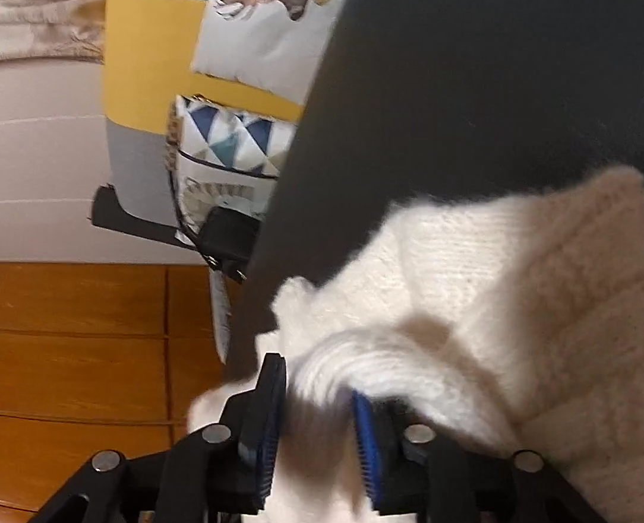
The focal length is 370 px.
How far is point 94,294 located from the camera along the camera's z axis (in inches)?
56.89

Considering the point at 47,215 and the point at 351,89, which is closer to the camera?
the point at 351,89

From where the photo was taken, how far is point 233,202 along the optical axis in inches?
34.73

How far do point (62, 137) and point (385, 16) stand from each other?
1.310 meters

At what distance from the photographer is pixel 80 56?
75.3 centimetres

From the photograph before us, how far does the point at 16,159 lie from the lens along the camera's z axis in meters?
0.989

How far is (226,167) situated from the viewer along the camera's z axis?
0.793 m

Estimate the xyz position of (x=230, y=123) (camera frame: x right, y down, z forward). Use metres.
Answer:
(-0.200, -0.303, 0.742)

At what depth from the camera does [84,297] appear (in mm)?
1418

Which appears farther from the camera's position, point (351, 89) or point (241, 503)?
point (351, 89)

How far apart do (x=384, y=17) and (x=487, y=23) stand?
81 millimetres

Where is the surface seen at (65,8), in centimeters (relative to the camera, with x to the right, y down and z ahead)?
(-65.8, -65.9, 59.4)

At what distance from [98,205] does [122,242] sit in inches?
14.47

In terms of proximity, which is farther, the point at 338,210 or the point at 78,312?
the point at 78,312

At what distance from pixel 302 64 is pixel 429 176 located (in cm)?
56.9

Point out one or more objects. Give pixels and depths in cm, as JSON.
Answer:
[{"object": "black sofa seat", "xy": [532, 29], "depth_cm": 8.6}]

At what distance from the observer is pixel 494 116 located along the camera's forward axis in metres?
0.107

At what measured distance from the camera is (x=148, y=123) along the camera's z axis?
32.57 inches
